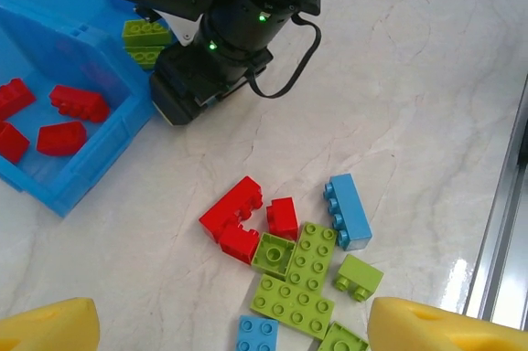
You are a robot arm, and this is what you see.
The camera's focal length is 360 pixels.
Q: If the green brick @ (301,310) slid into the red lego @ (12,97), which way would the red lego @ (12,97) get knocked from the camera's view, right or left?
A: Left.
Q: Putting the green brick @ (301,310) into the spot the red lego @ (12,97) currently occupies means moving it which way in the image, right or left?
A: Left.
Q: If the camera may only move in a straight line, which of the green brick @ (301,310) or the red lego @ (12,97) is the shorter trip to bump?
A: The green brick.
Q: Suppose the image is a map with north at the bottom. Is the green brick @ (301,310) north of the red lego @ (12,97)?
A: Yes.
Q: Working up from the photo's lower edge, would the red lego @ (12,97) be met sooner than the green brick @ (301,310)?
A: No.
